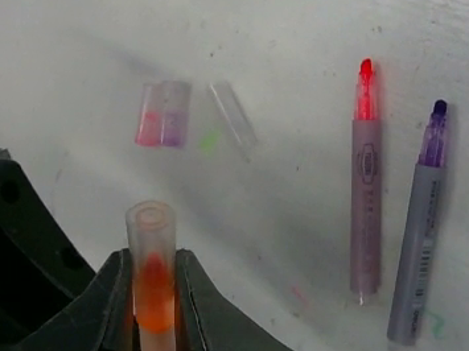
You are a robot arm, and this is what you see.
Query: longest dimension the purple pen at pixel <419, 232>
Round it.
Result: 10 cm.
